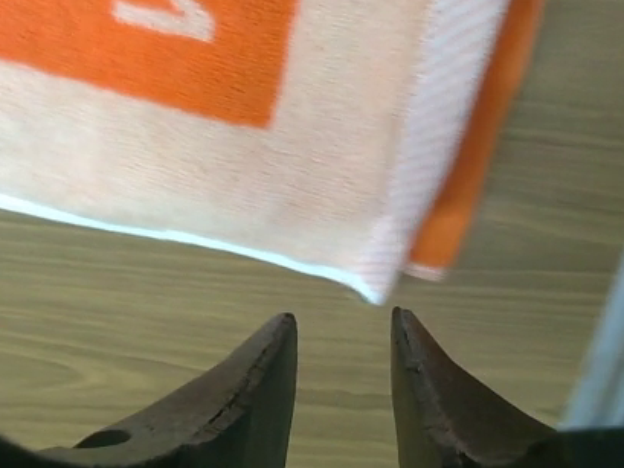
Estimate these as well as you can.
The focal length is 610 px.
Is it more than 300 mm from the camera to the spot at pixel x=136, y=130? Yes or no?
no
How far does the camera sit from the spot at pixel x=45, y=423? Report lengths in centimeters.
27.1 cm, roughly.
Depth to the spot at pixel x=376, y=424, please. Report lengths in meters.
Looks like 0.248 m.
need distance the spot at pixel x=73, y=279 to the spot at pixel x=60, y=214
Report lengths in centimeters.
Around 3.3 cm, point to point.
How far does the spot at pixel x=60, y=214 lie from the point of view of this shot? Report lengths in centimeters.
I'd estimate 20.8 cm.
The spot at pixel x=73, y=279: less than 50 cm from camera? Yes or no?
yes
